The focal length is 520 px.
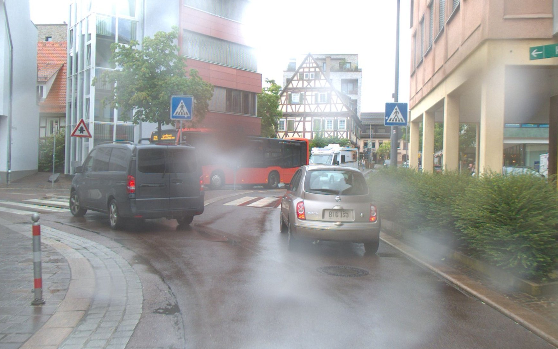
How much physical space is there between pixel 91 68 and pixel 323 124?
33927 millimetres

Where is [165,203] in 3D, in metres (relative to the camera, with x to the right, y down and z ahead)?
(-2.43, 0.60, 11.14)

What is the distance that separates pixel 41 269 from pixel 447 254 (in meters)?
6.25

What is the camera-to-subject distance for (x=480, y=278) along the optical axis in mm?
6995

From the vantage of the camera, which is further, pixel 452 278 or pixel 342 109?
pixel 342 109

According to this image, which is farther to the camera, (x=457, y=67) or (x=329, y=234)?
(x=457, y=67)

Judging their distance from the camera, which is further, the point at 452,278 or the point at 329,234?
the point at 329,234

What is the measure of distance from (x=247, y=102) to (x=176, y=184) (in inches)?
1184

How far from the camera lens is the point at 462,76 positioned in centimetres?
1175

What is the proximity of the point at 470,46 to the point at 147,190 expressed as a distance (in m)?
7.39

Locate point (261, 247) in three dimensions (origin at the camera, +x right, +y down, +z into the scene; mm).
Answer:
(-327, 1275, 9541)

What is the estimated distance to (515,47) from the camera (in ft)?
30.8

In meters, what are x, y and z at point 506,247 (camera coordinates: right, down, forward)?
(2.82, 0.86, 6.37)

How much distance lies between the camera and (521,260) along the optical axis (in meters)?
6.19

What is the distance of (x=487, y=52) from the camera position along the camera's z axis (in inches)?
377

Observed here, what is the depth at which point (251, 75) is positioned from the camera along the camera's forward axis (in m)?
36.2

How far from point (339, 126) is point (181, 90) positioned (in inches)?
1588

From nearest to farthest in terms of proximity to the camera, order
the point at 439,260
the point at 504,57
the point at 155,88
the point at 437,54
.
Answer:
the point at 439,260 → the point at 504,57 → the point at 437,54 → the point at 155,88

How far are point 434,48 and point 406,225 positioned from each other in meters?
6.64

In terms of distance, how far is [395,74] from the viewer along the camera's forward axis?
1340 centimetres

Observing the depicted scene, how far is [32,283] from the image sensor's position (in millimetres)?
5392

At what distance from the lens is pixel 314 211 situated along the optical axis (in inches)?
345

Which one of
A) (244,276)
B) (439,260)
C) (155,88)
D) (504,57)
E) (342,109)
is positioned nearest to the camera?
(244,276)
